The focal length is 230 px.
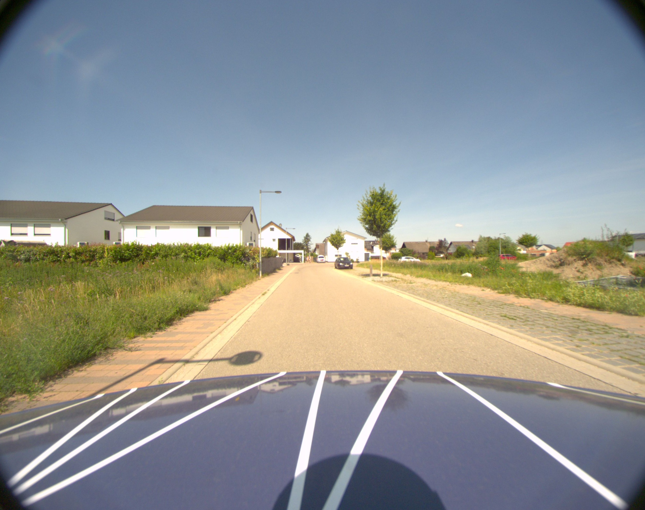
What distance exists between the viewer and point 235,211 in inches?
1279

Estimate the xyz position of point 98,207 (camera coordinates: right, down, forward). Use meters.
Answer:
(-30.51, -6.85, 30.75)

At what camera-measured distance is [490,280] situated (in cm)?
1146

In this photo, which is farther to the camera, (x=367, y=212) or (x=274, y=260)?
(x=274, y=260)

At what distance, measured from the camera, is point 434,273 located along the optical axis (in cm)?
1580

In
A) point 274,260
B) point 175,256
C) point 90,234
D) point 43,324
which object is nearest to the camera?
point 43,324

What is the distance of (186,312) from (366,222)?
10.2 m

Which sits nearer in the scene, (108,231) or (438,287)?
(438,287)

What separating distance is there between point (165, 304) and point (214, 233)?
80.2 ft

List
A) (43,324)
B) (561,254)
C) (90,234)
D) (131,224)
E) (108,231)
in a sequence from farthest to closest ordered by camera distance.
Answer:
1. (108,231)
2. (90,234)
3. (131,224)
4. (561,254)
5. (43,324)

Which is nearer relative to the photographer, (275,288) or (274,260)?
(275,288)

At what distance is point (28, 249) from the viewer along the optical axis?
49.7ft

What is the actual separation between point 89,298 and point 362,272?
18275 millimetres

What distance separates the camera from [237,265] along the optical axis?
16211 millimetres

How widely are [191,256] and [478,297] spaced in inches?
664

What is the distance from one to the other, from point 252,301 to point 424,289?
7408mm

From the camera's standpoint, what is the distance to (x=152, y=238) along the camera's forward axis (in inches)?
1076

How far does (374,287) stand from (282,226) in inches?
1948

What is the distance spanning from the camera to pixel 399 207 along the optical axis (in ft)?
44.5

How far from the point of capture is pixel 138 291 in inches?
326

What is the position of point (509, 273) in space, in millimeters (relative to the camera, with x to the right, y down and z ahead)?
(10323, 893, 12612)

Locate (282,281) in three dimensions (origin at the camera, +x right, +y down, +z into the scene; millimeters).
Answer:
(-2834, 1621, 15387)

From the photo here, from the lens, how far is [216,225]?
28.2 metres
